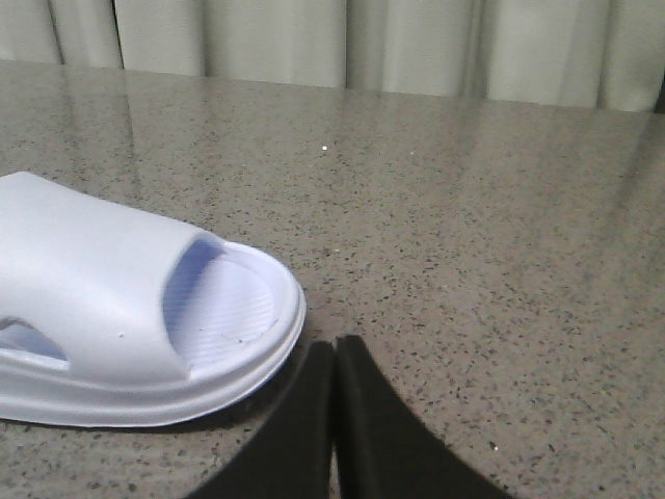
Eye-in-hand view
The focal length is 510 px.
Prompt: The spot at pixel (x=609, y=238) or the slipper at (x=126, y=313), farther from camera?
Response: spot at pixel (x=609, y=238)

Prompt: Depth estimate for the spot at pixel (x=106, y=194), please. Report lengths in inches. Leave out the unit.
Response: 12.3

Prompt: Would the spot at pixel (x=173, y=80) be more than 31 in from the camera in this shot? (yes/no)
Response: no

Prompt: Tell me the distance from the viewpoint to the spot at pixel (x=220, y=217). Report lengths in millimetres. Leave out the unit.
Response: 301

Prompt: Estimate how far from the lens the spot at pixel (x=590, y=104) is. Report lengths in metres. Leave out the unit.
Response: 0.580

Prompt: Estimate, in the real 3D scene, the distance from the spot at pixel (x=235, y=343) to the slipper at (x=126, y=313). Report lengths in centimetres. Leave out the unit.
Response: 3.8

